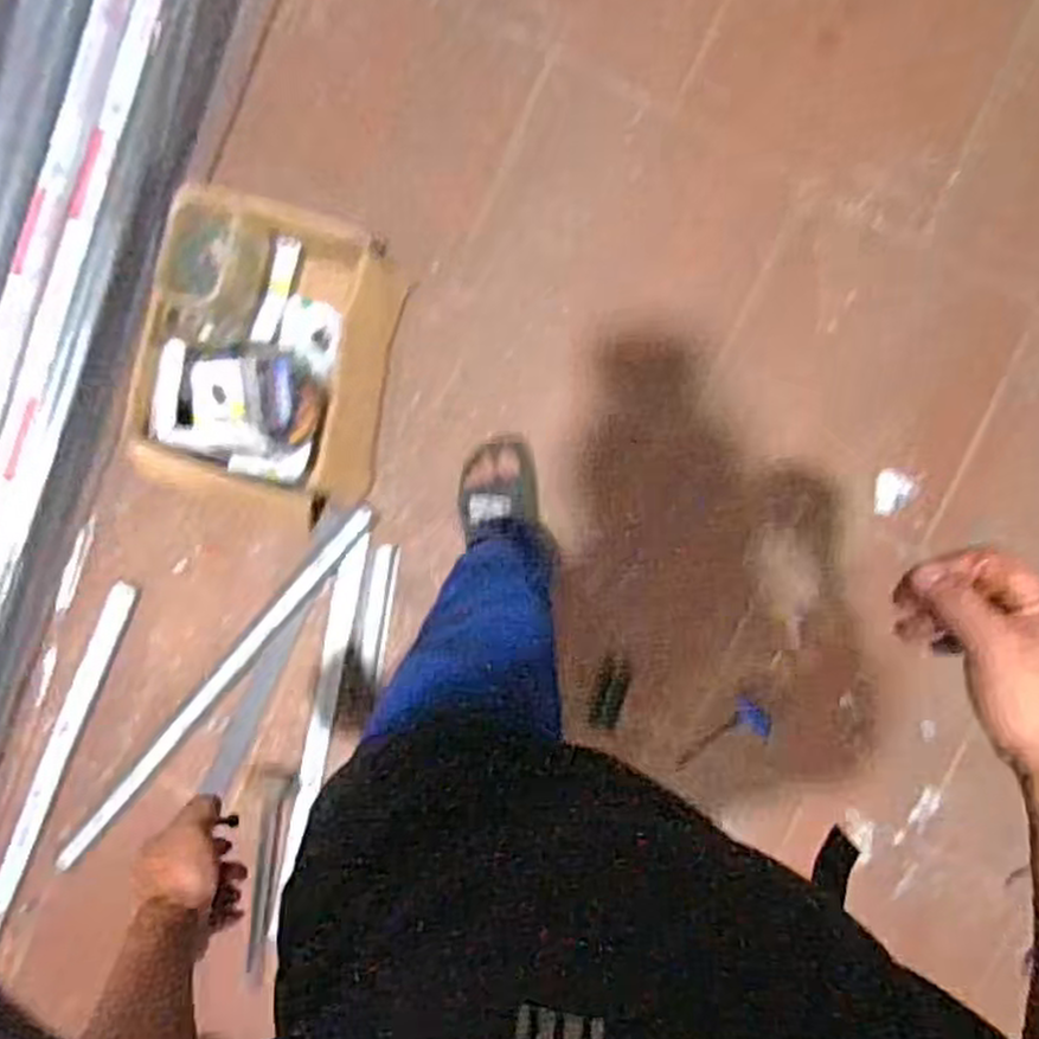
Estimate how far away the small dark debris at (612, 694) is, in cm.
140.7
